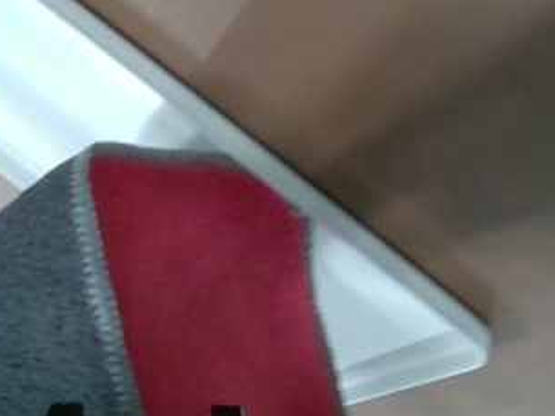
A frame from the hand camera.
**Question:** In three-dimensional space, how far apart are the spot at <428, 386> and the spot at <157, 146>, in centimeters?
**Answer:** 14.0

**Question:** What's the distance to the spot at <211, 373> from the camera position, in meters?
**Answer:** 0.194

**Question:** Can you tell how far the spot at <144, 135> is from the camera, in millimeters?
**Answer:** 239

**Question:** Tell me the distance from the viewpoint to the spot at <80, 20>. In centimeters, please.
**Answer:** 21.0

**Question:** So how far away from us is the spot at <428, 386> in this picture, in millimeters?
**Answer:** 282

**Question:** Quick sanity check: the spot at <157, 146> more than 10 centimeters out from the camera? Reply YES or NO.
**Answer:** YES

